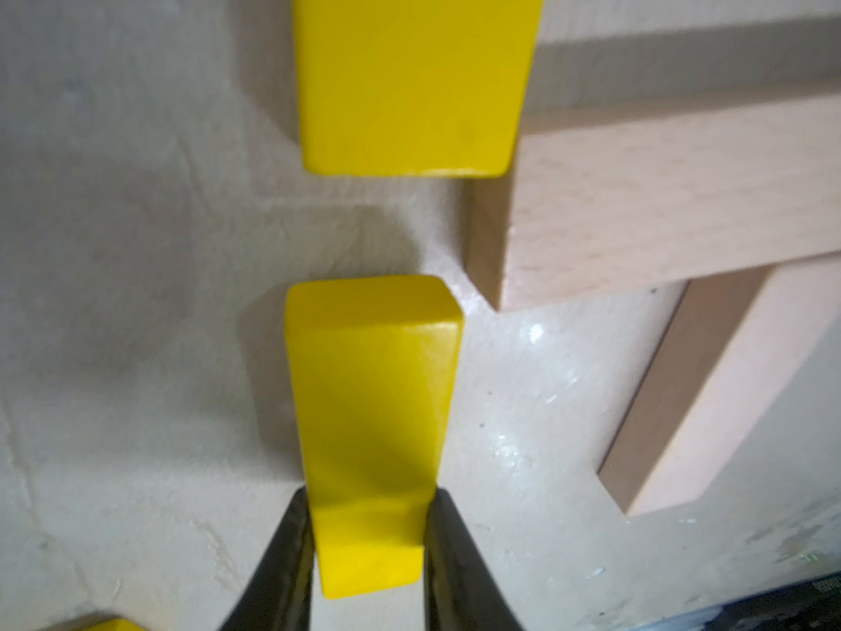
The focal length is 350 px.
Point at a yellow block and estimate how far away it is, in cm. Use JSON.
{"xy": [372, 332], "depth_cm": 6.2}
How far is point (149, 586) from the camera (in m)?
0.118
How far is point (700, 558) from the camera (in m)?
0.208
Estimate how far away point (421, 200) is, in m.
0.067
